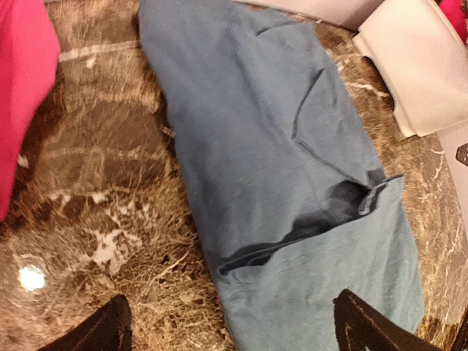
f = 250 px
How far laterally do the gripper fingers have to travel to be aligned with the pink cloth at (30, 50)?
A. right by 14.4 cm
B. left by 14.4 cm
B.
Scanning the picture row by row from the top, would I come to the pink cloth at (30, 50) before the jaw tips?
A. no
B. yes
B.
